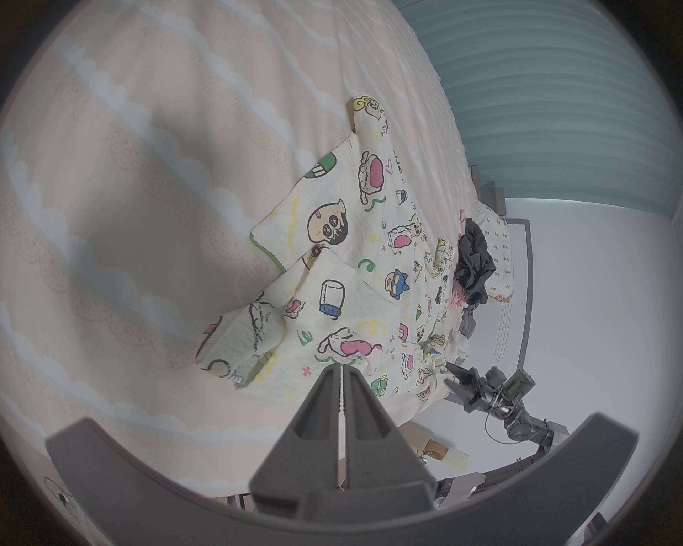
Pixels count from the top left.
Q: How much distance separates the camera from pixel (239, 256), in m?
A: 0.115 m
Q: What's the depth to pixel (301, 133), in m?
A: 0.136 m
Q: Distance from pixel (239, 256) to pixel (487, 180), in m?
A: 2.123 m
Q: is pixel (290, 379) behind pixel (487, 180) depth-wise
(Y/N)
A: N
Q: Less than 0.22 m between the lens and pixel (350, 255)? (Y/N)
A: Y
